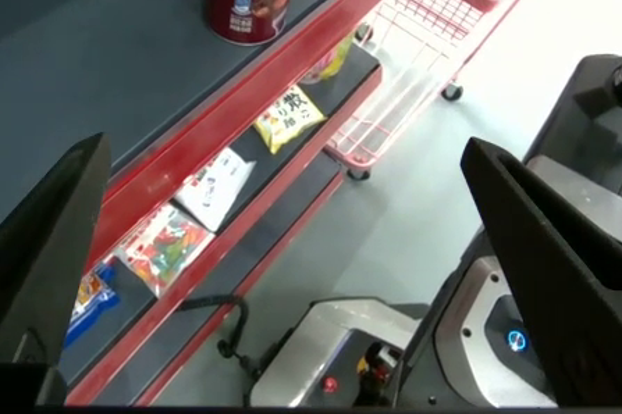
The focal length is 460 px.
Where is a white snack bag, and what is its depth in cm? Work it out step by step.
Pixel: (208, 192)
Edges: (194, 216), (233, 153)
Size in the image = sqrt((233 - 194)^2 + (216 - 153)^2) = 74 px
Actual size: about 12.3 cm
Depth = focal length * actual size / size in the image = 460 * 12.3 / 74 = 76.5 cm
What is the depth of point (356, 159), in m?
1.282
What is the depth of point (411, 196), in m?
1.441
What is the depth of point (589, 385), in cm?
8.1
